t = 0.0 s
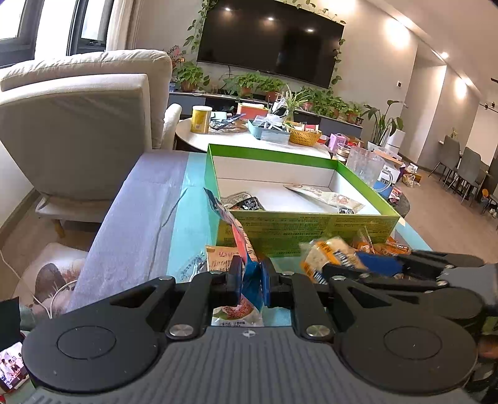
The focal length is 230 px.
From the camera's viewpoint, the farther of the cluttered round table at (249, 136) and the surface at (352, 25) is the surface at (352, 25).
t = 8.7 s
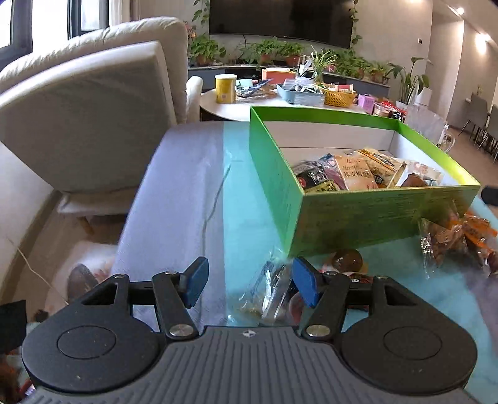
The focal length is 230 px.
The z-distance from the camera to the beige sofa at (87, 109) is 0.397 m.
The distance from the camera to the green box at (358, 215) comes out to 0.172 m.
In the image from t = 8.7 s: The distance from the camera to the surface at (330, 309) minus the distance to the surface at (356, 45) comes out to -1.961 m.
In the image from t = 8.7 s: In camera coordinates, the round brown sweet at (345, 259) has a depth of 0.177 m.
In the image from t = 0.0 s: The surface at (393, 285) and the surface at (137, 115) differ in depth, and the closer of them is the surface at (393, 285).
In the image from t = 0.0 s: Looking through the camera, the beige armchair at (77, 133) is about 0.481 m away.
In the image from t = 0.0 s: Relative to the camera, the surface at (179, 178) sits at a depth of 0.415 m.
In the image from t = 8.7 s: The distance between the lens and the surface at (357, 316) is 0.148 m.
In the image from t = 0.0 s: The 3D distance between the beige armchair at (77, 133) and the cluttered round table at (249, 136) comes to 0.753 m.
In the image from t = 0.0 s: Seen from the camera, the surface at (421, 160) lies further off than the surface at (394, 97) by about 0.792 m.
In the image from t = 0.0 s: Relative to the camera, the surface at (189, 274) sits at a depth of 0.239 m.
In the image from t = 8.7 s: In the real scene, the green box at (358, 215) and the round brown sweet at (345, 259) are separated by 0.038 m, point to point.
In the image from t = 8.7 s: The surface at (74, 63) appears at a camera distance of 0.314 m.
